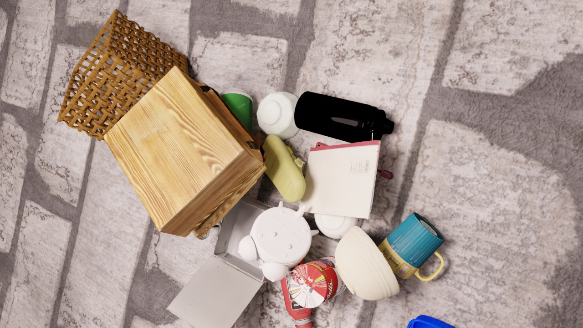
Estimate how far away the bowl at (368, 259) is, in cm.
80.8
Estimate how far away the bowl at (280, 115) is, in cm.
98.1
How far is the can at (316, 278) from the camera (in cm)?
87.6
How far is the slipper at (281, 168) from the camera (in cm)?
94.0
